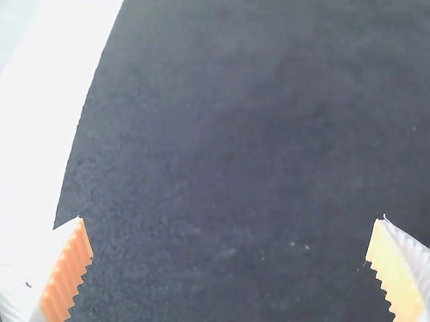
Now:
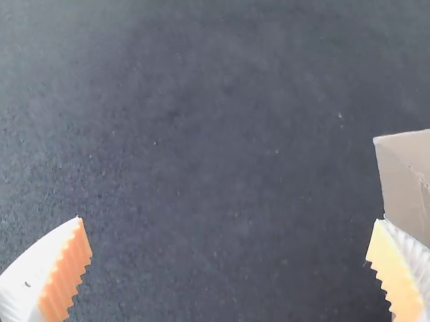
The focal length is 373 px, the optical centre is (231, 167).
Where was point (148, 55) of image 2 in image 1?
[294, 79]
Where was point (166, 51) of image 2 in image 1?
[306, 78]
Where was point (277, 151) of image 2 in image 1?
[377, 144]
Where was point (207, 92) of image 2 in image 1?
[334, 106]
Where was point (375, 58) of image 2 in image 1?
out of view
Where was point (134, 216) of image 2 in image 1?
[290, 170]
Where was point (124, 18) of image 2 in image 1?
[272, 53]
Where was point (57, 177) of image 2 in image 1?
[233, 143]
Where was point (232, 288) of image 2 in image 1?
[351, 217]
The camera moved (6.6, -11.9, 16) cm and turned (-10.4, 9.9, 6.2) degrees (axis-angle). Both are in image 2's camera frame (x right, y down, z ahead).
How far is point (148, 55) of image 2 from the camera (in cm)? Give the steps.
Match in image 1: (294, 79)
Lens distortion: too large to triangulate
Depth by eye ≈ 35.3 cm
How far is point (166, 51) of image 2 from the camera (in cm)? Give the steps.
Match in image 1: (306, 78)
Lens distortion: too large to triangulate
Depth by eye ≈ 35.6 cm
